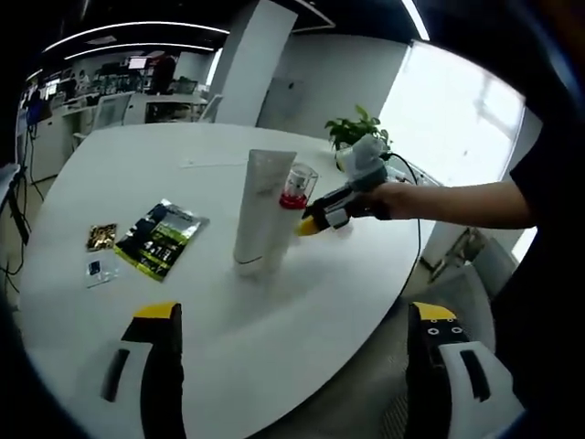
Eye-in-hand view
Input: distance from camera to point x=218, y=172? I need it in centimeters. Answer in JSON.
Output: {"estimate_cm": 50.1}
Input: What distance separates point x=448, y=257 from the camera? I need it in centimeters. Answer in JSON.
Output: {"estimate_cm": 163.6}
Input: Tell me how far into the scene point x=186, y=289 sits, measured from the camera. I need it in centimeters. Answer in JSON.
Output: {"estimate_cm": 21.9}
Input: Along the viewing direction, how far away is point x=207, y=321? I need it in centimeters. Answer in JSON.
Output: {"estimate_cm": 19.7}
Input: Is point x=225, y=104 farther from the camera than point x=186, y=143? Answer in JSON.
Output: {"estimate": true}
